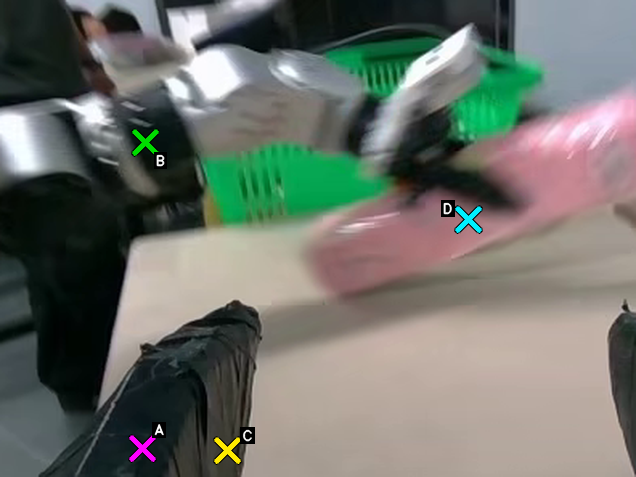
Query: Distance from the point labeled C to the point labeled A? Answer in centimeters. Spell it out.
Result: two centimetres
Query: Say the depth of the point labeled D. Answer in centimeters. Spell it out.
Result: forty-three centimetres
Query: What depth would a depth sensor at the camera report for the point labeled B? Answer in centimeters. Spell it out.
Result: forty-two centimetres
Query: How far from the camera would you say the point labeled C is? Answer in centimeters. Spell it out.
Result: eight centimetres
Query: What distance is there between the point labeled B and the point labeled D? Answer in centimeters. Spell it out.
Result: twenty-two centimetres
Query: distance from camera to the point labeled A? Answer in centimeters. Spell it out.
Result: six centimetres
